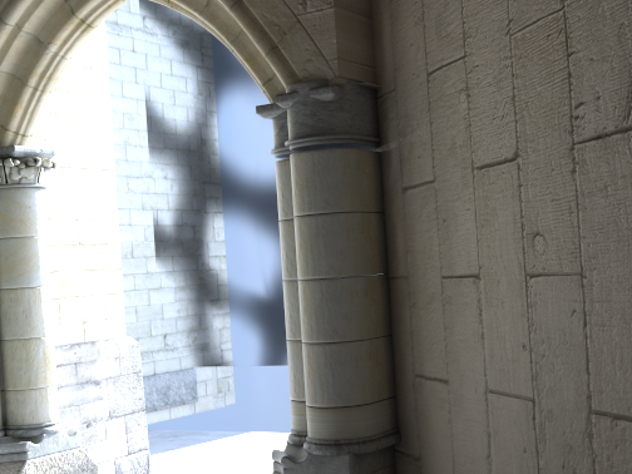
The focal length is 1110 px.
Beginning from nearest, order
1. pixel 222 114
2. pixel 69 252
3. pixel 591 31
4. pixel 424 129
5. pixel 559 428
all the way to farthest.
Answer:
pixel 591 31 < pixel 559 428 < pixel 424 129 < pixel 69 252 < pixel 222 114

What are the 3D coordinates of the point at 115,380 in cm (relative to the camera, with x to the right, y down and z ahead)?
(-109, 78, 598)

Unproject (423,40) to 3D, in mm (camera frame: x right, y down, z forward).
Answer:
(357, -655, 3767)

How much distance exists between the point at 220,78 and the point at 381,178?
2.51m

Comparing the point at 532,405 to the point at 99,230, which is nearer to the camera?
the point at 532,405

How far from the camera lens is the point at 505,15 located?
316 centimetres

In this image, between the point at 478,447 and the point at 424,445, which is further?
the point at 424,445

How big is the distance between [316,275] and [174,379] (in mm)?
5853

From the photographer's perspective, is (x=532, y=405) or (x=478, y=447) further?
(x=478, y=447)

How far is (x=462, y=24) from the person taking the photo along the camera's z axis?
11.3 ft

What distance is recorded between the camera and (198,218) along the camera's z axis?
6.57m

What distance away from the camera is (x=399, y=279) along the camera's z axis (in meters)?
4.10

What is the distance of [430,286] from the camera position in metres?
3.81

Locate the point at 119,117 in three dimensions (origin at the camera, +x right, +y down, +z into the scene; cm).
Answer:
(-164, -100, 927)

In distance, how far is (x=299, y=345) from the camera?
422 cm

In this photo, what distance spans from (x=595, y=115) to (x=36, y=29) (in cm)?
293

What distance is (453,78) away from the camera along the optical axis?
3539 millimetres

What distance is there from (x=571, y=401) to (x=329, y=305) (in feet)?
4.11

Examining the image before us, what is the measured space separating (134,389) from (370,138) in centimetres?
261

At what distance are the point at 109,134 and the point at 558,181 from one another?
12.2ft

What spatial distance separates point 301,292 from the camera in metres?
4.05

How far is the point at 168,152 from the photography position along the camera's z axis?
21.9 feet

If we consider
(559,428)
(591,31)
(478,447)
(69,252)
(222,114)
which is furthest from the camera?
(222,114)
